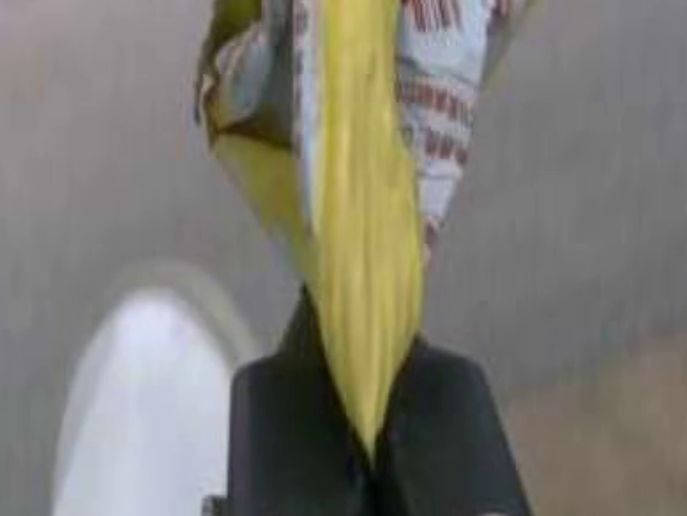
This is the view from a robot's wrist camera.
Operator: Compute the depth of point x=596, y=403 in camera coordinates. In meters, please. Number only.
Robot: 0.863
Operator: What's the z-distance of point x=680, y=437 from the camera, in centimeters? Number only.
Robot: 80.4
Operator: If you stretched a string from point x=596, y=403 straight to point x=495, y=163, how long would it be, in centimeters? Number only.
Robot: 46.8
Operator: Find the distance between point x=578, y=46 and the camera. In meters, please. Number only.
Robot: 1.518
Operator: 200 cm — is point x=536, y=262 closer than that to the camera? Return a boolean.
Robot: true
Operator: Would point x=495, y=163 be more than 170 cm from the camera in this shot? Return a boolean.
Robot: false
